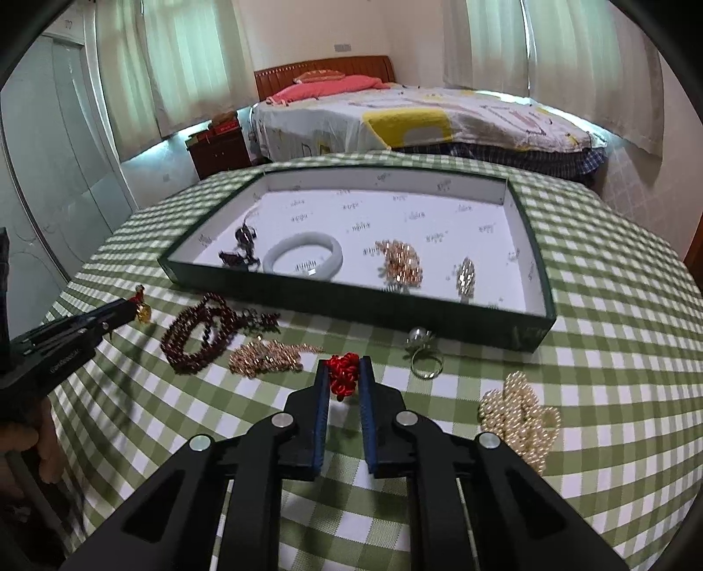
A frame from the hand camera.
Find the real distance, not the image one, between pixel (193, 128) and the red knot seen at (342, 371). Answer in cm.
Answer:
Roughly 259.0 cm in a straight line.
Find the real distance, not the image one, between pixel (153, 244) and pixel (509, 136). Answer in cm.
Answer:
Roughly 90.1 cm in a straight line.
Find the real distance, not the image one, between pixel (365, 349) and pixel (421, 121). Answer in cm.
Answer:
Roughly 54.9 cm in a straight line.
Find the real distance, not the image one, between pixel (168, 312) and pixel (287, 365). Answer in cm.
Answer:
Roughly 14.6 cm in a straight line.
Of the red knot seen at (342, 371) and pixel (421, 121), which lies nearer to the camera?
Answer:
The red knot seen at (342, 371), by the look of it.
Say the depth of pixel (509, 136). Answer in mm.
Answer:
Depth: 557 mm.
